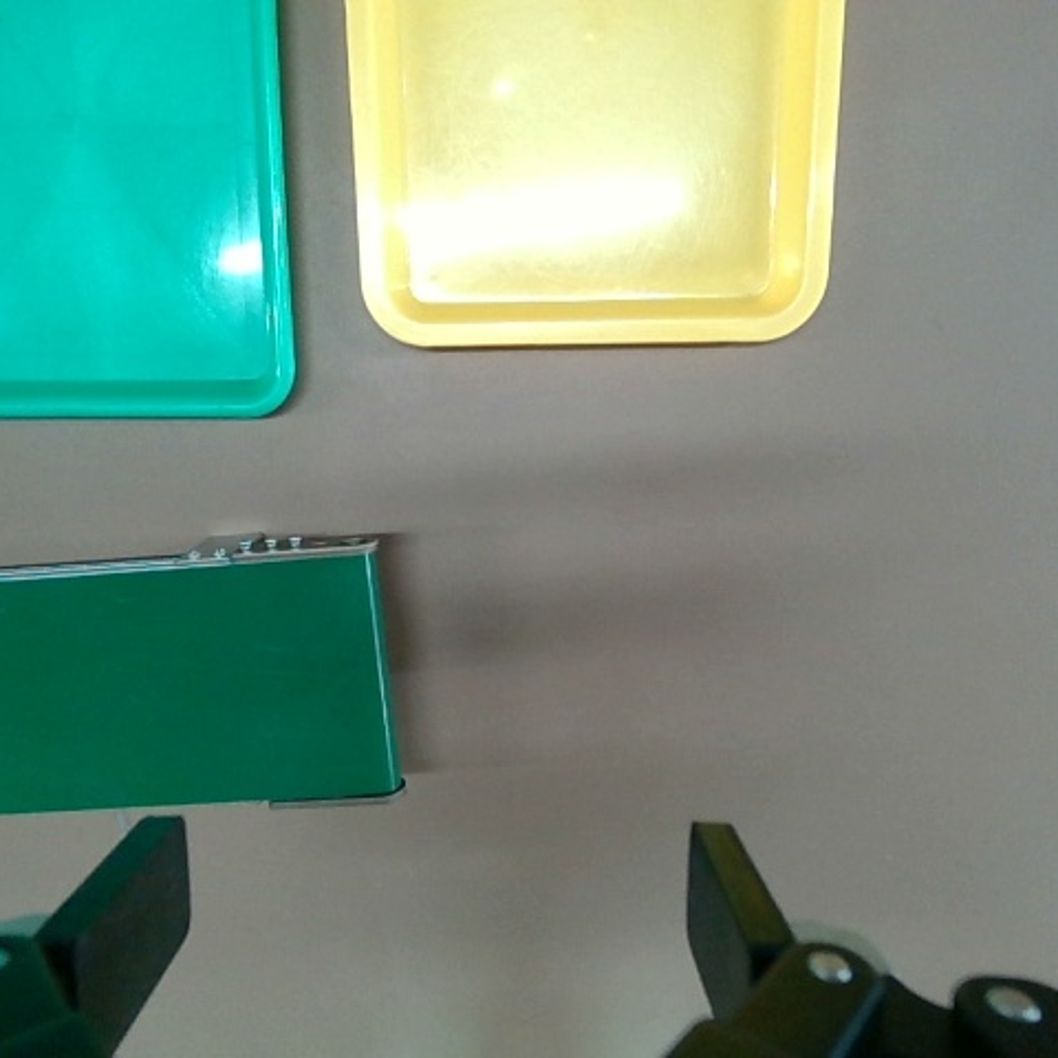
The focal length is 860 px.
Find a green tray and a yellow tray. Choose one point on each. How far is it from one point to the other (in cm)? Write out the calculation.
Green tray: at (65, 164), depth ~ 50.3 cm
Yellow tray: at (589, 170), depth ~ 49.5 cm
Gap in the image plane ~ 31.1 cm
Depth gap = 50.3 - 49.5 = 0.8 cm
Total distance = sqrt(gap in the image plane**2 + depth gap**2) = sqrt(31.1**2 + 0.8**2) = 31.1 cm
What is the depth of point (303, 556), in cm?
48.5
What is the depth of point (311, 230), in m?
0.509
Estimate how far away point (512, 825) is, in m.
0.595
